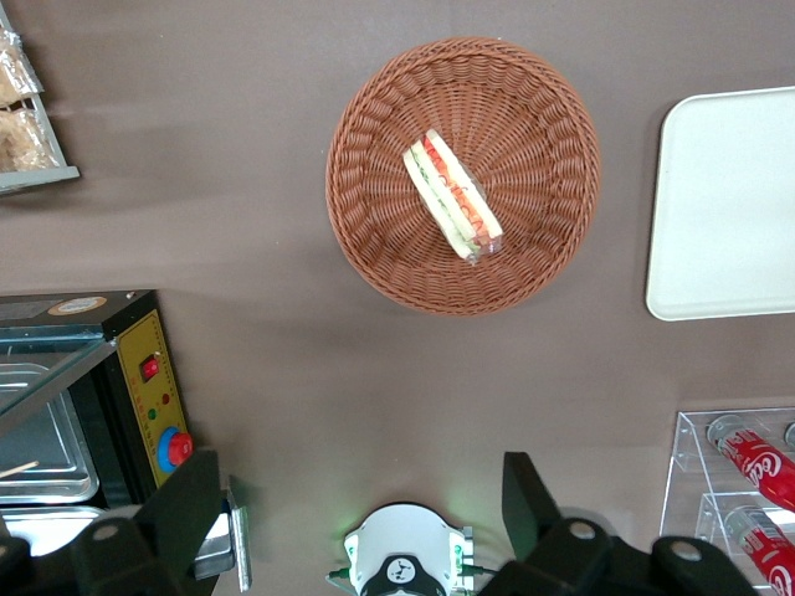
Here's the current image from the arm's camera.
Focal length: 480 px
The basket is approximately 0.289 meters in width.
Of the two, the sandwich and the tray, the one nearest the camera is the sandwich.
